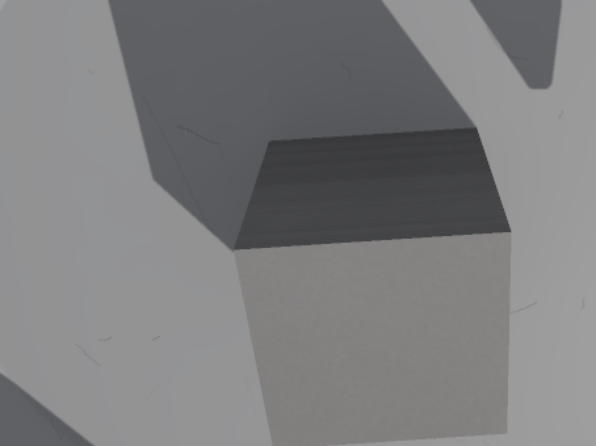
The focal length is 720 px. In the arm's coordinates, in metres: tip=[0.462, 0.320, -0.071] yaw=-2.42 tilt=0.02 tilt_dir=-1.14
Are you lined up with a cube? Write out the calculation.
Cube: at (378, 289)
Where the gripper would land: (370, 359)
Error right in the picture ≈ 0.001 m
Error up in the picture ≈ 0.012 m
Picture right, in the arm's axes = (cos(yaw), sin(yaw)) = (cos(-2.42), sin(-2.42)) = (-0.751, -0.661)
Picture up, in the arm's axes = (-sin(yaw), cos(yaw)) = (0.661, -0.751)
Move = error right × picture right + error up × picture up = 0.001 × (-0.751, -0.661) + 0.012 × (0.661, -0.751) = (0.007, -0.010) m
Target = tip + move = (0.462, 0.320) + (0.007, -0.010) = (0.469, 0.310) m
Length of the move = √(0.007² + (-0.010)²) = 0.012 m
Lined up (within 0.02 m)? 0.012 < 0.02, so yes
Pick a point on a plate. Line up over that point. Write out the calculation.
Plate: at (386, 24)
Where the gripper would land: (370, 359)
Error right in the picture ≈ 0.002 m
Error up in the picture ≈ 0.039 m
Picture right, in the arm's axes = (cos(yaw), sin(yaw)) = (cos(-2.42), sin(-2.42)) = (-0.751, -0.661)
Picture up, in the arm's axes = (-sin(yaw), cos(yaw)) = (0.661, -0.751)
Move = error right × picture right + error up × picture up = 0.002 × (-0.751, -0.661) + 0.039 × (0.661, -0.751) = (0.024, -0.031) m
Target = tip + move = (0.462, 0.320) + (0.024, -0.031) = (0.486, 0.289) m
Length of the move = √(0.024² + (-0.031)²) = 0.039 m
Lined up to begin with (within 0.02 m)? 0.039 ≥ 0.02, so no
